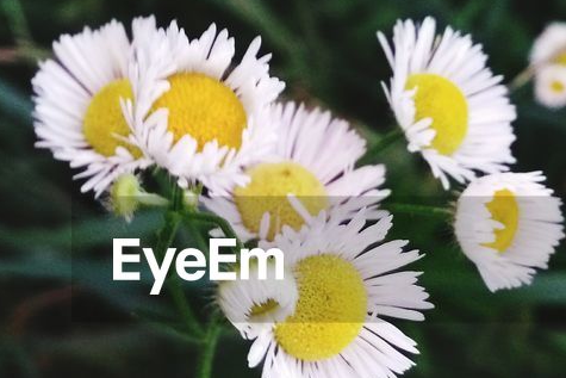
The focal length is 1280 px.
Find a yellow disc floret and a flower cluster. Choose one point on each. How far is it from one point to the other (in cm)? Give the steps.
Yellow disc floret: at (323, 309), depth: about 9.7 cm
Flower cluster: at (299, 186), depth: about 9.8 cm
Gap in the image plane: about 1.0 cm
Depth gap = 9.8 - 9.7 = 0.1 cm
Total distance = sqrt(gap in the image plane^2 + depth gap^2) = sqrt(1.0^2 + 0.1^2) = 1.0 cm
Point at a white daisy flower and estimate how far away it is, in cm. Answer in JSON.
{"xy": [342, 317], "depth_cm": 9.7}
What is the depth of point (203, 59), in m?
0.099
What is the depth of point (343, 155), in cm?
10.0
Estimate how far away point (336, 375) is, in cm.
9.7
